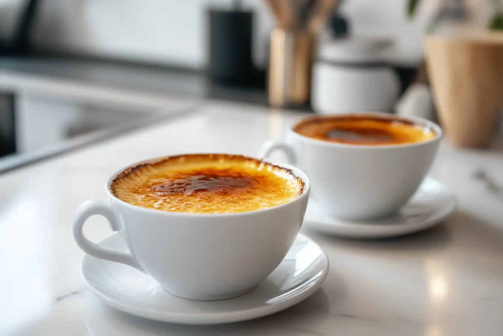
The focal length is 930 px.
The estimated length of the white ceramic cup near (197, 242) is 0.134 m.
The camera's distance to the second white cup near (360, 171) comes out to 0.704 m.
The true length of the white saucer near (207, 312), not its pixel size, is 0.151 m.
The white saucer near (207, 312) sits 0.574 m from the camera.
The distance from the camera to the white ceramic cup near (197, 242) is 0.564 m.
